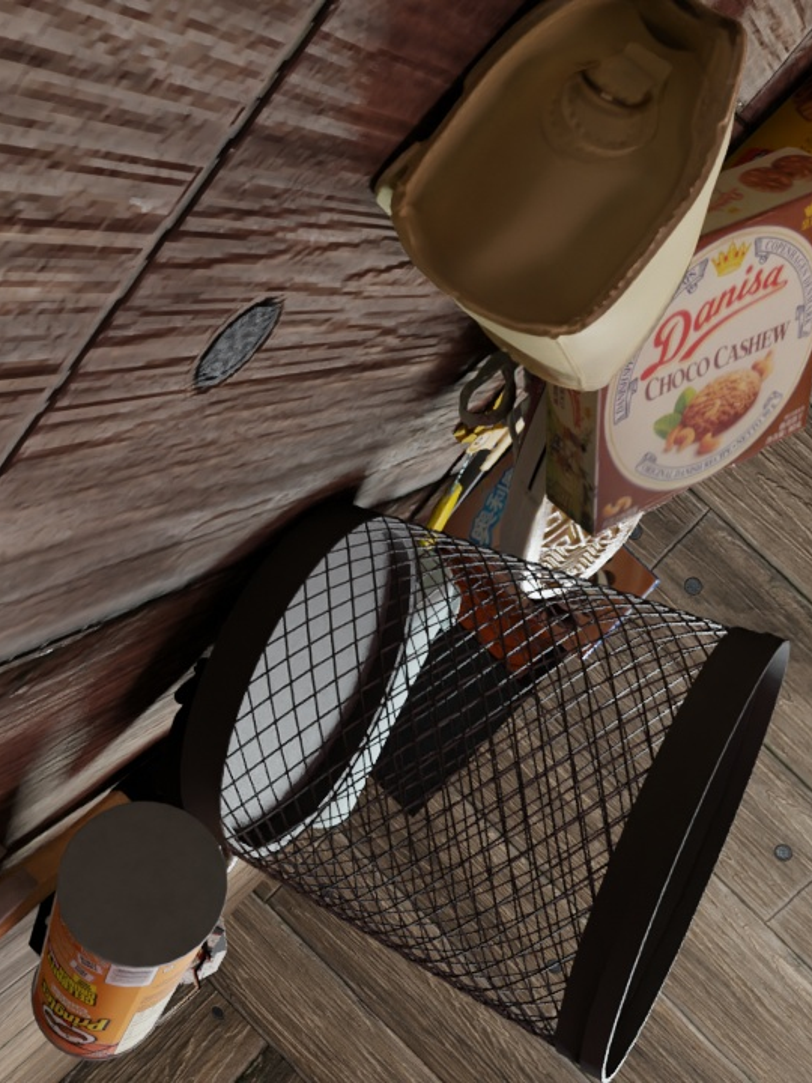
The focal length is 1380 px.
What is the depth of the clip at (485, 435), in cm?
83.0
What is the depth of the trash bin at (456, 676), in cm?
108.5
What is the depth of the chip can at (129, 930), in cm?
69.5
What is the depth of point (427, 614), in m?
0.84
